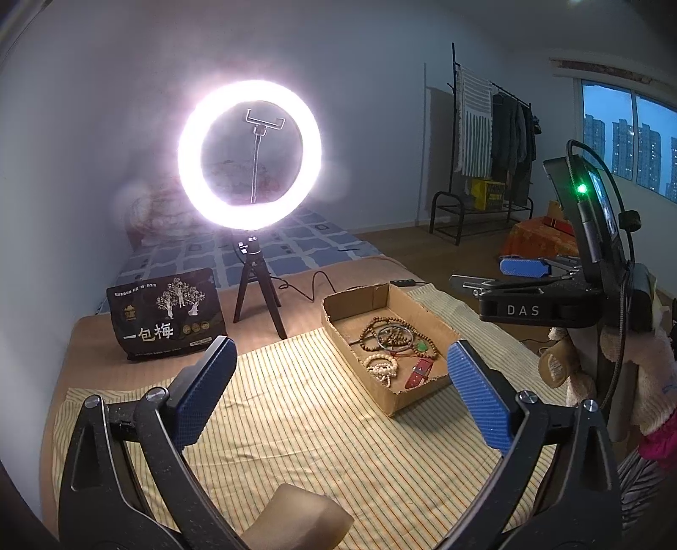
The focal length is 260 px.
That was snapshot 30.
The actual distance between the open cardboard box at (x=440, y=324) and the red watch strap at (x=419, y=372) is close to 0.132m.
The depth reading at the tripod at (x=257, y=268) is 0.471m.
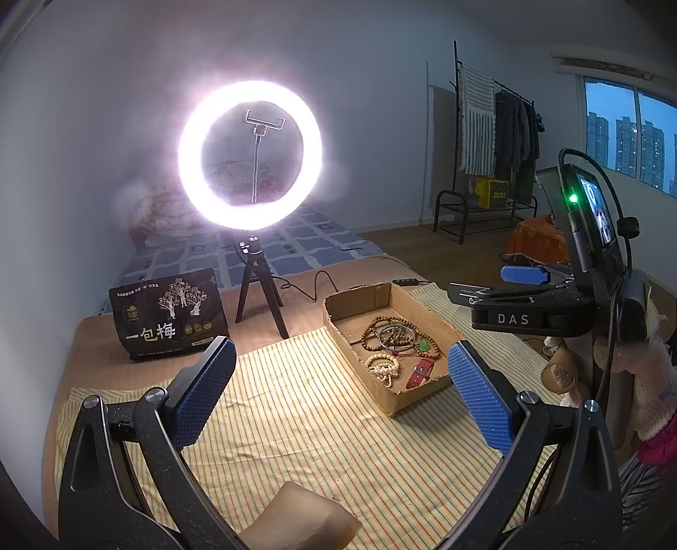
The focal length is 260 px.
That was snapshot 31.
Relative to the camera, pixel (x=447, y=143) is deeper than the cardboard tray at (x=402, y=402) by 1.793m.
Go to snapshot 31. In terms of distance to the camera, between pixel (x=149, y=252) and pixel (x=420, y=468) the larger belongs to pixel (x=149, y=252).
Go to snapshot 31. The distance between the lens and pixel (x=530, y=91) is 1.905m.
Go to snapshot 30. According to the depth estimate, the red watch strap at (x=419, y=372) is 0.332m from the camera.
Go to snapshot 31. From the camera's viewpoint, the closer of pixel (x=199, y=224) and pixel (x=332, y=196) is pixel (x=199, y=224).
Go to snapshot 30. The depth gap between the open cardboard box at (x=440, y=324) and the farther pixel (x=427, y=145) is 1.613m.
